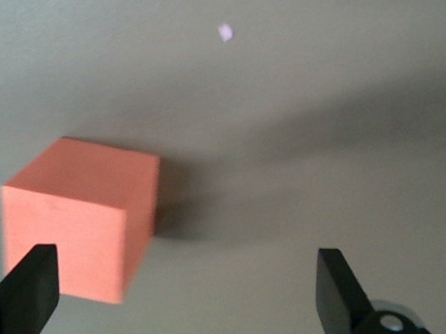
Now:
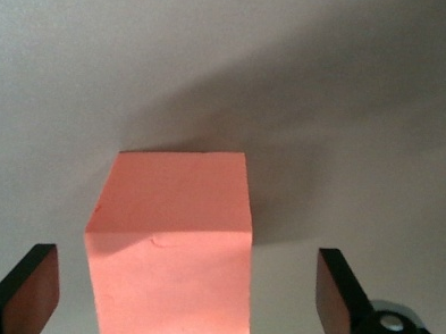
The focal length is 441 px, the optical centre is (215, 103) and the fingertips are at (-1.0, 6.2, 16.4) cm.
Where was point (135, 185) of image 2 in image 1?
[59, 162]
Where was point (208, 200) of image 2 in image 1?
[107, 183]
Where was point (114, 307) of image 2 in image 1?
[19, 250]
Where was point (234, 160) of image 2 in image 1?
[146, 159]
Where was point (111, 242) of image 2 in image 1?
[21, 197]
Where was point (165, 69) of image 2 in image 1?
[102, 78]
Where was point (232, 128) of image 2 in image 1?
[150, 134]
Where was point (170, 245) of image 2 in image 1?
[66, 208]
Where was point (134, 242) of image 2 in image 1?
[38, 201]
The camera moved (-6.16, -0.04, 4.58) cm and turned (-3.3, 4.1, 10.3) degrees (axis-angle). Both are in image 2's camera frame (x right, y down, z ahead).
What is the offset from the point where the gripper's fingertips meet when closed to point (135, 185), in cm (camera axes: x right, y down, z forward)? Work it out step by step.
In image 1: (59, 162)
Lens distortion: small
Corrected for the turn = (59, 162) rotated by (3.3, -4.1, -10.3) degrees = (35, 168)
Shift in x = 35 - 135 = -100 px
Pixels from centre = 35 - 215 = -180 px
Depth = (focal length × move right - pixels from centre × move ahead) / shift = (441 × (-6.16) - (-180) × 4.58) / (-100) = (-2716.56 - (-824.4)) / (-100) = -1892.16 / (-100) = 18.9 cm
Right of the camera = (x - centre x) × depth / focal length = (135 - 215) × 18.9 / 441 = -3.4 cm
Down from the camera = (y - centre y) × depth / focal length = (185 - 103) × 18.9 / 441 = 3.5 cm
From the fingertips = (right, down, depth) - fingertips = (-3.4, 3.5, 18.9) - (-1.0, 6.2, 16.4) = (-2.4, -2.7, 2.5) cm
Between the fingers? no
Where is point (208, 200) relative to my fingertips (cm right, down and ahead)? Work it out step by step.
In image 1: (107, 183)
Lens distortion: small
Corrected for the turn = (107, 183) rotated by (3.3, -4.1, -10.3) degrees = (88, 179)
Shift in x = 88 - 208 = -120 px
Pixels from centre = 88 - 215 = -127 px
Depth = (focal length × move right - pixels from centre × move ahead) / shift = (441 × (-6.16) - (-127) × 4.58) / (-120) = (-2716.56 - (-581.66)) / (-120) = -2134.9 / (-120) = 17.8 cm
Right of the camera = (x - centre x) × depth / focal length = (208 - 215) × 17.8 / 441 = -0.3 cm
Down from the camera = (y - centre y) × depth / focal length = (200 - 103) × 17.8 / 441 = 3.9 cm
From the fingertips = (right, down, depth) - fingertips = (-0.3, 3.9, 17.8) - (-1.0, 6.2, 16.4) = (0.7, -2.3, 1.4) cm
Between the fingers? no
